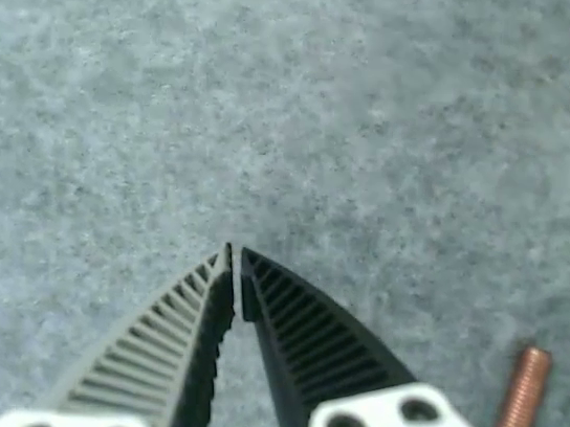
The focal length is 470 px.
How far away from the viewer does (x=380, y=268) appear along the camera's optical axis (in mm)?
146

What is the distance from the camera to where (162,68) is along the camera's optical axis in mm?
144

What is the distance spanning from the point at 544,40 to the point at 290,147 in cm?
8.3

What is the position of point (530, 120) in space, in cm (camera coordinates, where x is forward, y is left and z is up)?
(14.3, -7.4, 2.8)

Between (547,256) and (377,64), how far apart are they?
0.257 feet

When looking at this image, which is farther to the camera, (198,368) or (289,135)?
(289,135)

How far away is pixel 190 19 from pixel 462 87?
0.281 feet

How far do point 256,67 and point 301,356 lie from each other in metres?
0.092

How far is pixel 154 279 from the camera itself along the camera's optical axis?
146 mm

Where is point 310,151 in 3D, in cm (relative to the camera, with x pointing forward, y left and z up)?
(14.5, -0.8, 1.9)

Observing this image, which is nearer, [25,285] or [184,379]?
[184,379]

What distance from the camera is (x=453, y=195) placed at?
0.477 feet

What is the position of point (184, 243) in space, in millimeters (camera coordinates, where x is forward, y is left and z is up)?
(146, 31, -9)

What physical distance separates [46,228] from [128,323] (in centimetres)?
6.9

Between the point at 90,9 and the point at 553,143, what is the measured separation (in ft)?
0.480

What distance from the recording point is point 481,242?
14.5cm

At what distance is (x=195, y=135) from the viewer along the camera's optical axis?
0.145 meters

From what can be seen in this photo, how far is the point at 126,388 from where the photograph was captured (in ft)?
0.266

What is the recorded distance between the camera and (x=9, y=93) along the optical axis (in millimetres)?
146

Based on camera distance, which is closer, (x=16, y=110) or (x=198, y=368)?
(x=198, y=368)

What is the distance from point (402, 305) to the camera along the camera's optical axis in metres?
0.146
